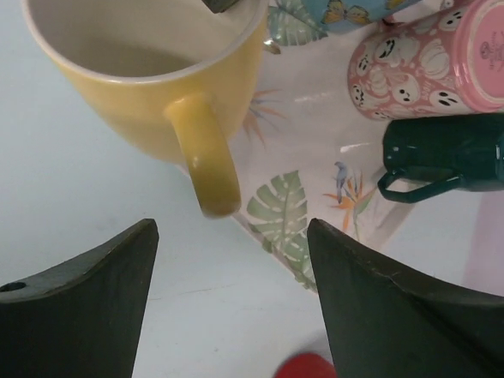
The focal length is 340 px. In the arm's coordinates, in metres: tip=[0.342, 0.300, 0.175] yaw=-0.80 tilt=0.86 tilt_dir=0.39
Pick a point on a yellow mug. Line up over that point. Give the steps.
Yellow mug: at (112, 36)
Going straight down, the gripper lands at: (161, 190)
Gap right in the picture ≈ -0.045 m
Gap up in the picture ≈ 0.084 m
Picture right, in the arm's axes = (cos(yaw), sin(yaw)) = (cos(-0.80), sin(-0.80)) = (0.697, -0.717)
Picture up, in the arm's axes = (-sin(yaw), cos(yaw)) = (0.717, 0.697)
Move = gap right × picture right + gap up × picture up = -0.045 × (0.697, -0.717) + 0.084 × (0.717, 0.697) = (0.029, 0.091) m
Target = tip + move = (0.342, 0.300) + (0.029, 0.091) = (0.371, 0.391) m
Distance to move = √(0.029² + 0.091²) = 0.096 m
Lined up before moving (within 0.02 m)? 0.096 ≥ 0.02, so no
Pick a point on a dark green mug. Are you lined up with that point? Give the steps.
Dark green mug: at (447, 153)
Going straight down, the gripper lands at: (161, 190)
Gap right in the picture ≈ 0.244 m
Gap up in the picture ≈ 0.031 m
Picture right, in the arm's axes = (cos(yaw), sin(yaw)) = (cos(-0.80), sin(-0.80)) = (0.697, -0.717)
Picture up, in the arm's axes = (-sin(yaw), cos(yaw)) = (0.717, 0.697)
Move = gap right × picture right + gap up × picture up = 0.244 × (0.697, -0.717) + 0.031 × (0.717, 0.697) = (0.192, -0.153) m
Target = tip + move = (0.342, 0.300) + (0.192, -0.153) = (0.534, 0.147) m
Distance to move = √(0.192² + (-0.153)²) = 0.246 m
Lined up (within 0.02 m)? 0.246 ≥ 0.02, so no
